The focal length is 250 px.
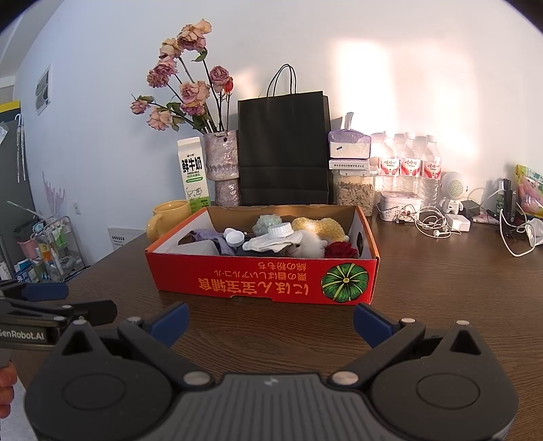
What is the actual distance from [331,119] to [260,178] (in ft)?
0.907

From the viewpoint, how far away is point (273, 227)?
0.393 m

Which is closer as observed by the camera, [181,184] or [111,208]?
[181,184]

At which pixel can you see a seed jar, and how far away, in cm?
[355,193], 61.0 cm

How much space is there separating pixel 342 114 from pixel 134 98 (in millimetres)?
885

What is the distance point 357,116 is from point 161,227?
60.2cm

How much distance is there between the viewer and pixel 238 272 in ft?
1.067

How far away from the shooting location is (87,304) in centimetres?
14.2

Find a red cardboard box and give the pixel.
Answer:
(265,277)

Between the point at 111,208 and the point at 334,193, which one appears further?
the point at 111,208

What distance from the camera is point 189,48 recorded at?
1.402 feet

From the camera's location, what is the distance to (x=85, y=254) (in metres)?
1.501

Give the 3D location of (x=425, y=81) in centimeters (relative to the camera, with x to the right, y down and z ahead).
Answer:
(43.6, -46.4, 50.4)

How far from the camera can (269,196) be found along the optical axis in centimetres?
71.1

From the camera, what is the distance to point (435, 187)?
0.588 meters

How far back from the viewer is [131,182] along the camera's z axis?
1050 millimetres

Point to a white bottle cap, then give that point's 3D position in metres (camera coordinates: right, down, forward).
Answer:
(280, 231), at (0.013, -0.019, 0.384)

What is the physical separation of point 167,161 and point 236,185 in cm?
39.4

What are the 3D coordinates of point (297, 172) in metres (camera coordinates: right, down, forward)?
(0.066, -0.193, 0.653)
